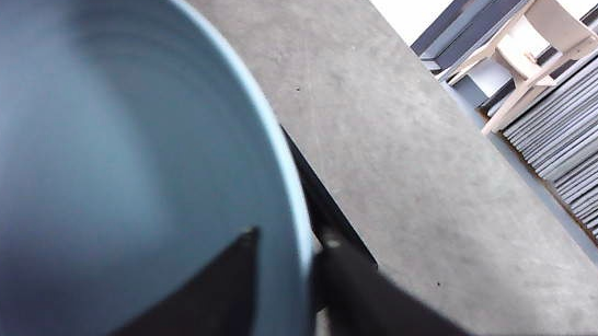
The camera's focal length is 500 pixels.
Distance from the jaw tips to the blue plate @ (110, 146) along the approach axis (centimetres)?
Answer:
3.7 cm.
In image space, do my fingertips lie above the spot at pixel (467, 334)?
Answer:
Yes.
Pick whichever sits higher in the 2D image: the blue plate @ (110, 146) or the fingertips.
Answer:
The blue plate @ (110, 146).
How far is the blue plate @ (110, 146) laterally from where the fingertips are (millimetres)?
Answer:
Left: 59 mm.
